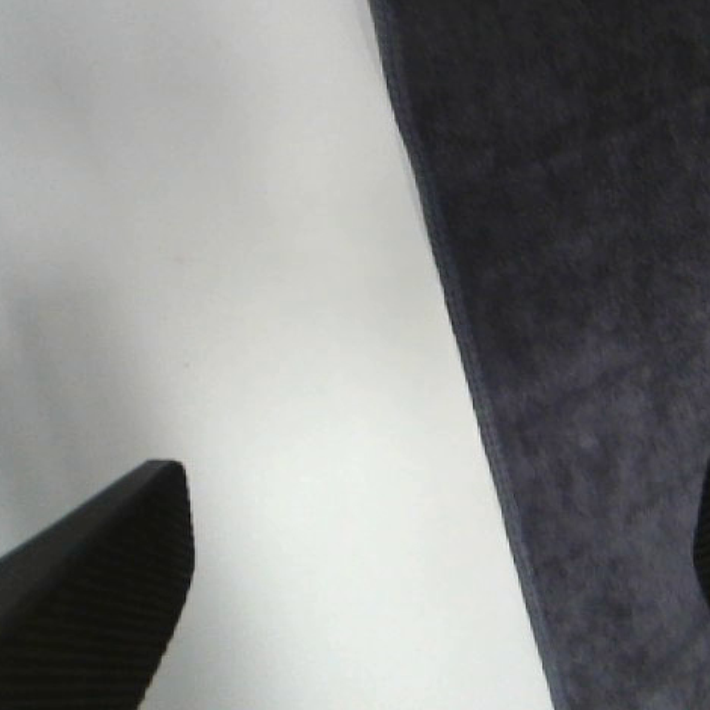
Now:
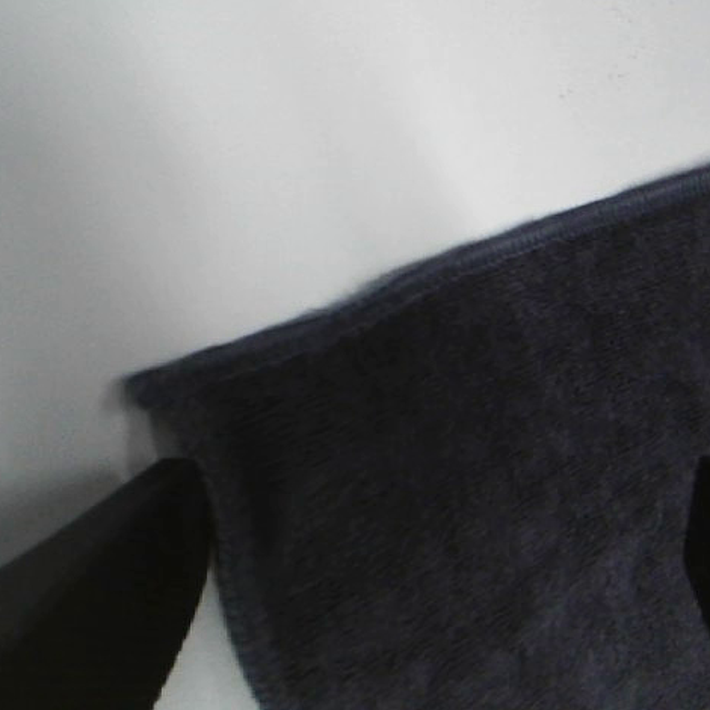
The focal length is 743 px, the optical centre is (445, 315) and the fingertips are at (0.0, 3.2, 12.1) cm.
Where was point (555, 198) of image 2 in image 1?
out of view
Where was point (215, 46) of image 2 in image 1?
out of view
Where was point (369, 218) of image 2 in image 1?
out of view
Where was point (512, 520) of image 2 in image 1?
[551, 91]
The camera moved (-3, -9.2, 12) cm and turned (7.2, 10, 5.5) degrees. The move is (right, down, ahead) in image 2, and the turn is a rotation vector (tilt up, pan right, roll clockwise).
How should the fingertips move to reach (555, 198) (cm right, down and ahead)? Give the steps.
In image 1: out of view, so can't triangulate
Depth ≈ 17.9 cm
Right of the camera = (x − centre x) × depth / focal length = (555 − 445) × 17.9 / 743 = 2.7 cm
Down from the camera = (y − centre y) × depth / focal length = (198 − 315) × 17.9 / 743 = -2.8 cm
From the fingertips = (right, down, depth) − fingertips = (2.7, -2.8, 17.9) − (0.0, 3.2, 12.1) = (2.7, -6.0, 5.8) cm
Would the fingertips close on that exact spot? no
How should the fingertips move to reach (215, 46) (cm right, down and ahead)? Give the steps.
In image 1: out of view, so can't triangulate
Depth ≈ 13.7 cm
Right of the camera = (x − centre x) × depth / focal length = (215 − 445) × 13.7 / 743 = -4.2 cm
Down from the camera = (y − centre y) × depth / focal length = (46 − 315) × 13.7 / 743 = -5.0 cm
From the fingertips = (right, down, depth) − fingertips = (-4.2, -5.0, 13.7) − (0.0, 3.2, 12.1) = (-4.2, -8.2, 1.6) cm
Would the fingertips close on that exact spot? no
